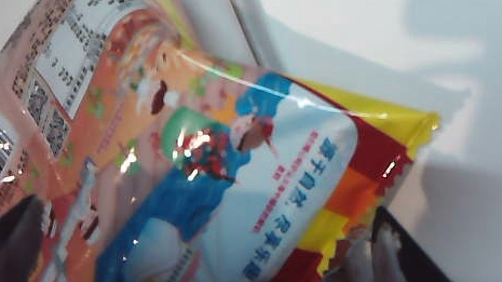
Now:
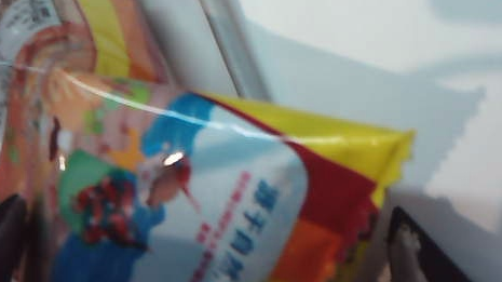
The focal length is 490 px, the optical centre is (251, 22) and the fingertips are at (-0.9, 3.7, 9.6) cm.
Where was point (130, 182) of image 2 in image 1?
[225, 133]
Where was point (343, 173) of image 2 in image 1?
[385, 138]
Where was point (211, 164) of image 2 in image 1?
[289, 125]
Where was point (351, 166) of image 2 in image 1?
[390, 134]
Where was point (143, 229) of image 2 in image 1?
[233, 167]
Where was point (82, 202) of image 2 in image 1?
[185, 145]
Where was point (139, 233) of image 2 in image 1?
[230, 170]
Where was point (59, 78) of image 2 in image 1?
[169, 51]
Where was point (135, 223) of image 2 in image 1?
[227, 162]
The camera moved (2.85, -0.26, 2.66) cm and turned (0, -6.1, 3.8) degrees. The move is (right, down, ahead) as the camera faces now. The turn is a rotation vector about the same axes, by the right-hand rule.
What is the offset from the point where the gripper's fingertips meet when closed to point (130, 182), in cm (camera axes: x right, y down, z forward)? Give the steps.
In image 1: (225, 133)
Lens distortion: small
With the camera's turn undone = (225, 133) rotated by (0, 6.1, -3.8) degrees = (285, 133)
Parallax in x = 285 - 130 = 155 px
Pixels from centre = 285 - 251 = 34 px
Depth = (focal length * move right - pixels from centre * move ahead) / parallax = (490 * 2.85 - 34 * 2.66) / 155 = (1396.5 - 90.44) / 155 = 1306.06 / 155 = 8.4 cm
Right of the camera = (x - centre x) * depth / focal length = (130 - 251) * 8.4 / 490 = -2.1 cm
Down from the camera = (y - centre y) * depth / focal length = (182 - 22) * 8.4 / 490 = 2.7 cm
From the fingertips = (right, down, depth) - fingertips = (-2.1, 2.7, 8.4) - (-0.9, 3.7, 9.6) = (-1.2, -1.0, -1.2) cm
Would closing now pinch that exact spot? maybe
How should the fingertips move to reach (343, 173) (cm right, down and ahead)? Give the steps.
In image 1: (385, 138)
Lens distortion: small
With the camera's turn undone = (385, 138) rotated by (0, 6.1, -3.8) degrees = (451, 131)
Parallax in x = 451 - 343 = 108 px
Pixels from centre = 451 - 251 = 200 px
Depth = (focal length * move right - pixels from centre * move ahead) / parallax = (490 * 2.85 - 200 * 2.66) / 108 = (1396.5 - 532) / 108 = 864.5 / 108 = 8.0 cm
Right of the camera = (x - centre x) * depth / focal length = (343 - 251) * 8.0 / 490 = 1.5 cm
Down from the camera = (y - centre y) * depth / focal length = (173 - 22) * 8.0 / 490 = 2.5 cm
From the fingertips = (right, down, depth) - fingertips = (1.5, 2.5, 8.0) - (-0.9, 3.7, 9.6) = (2.4, -1.2, -1.6) cm
Would closing now pinch that exact spot? no
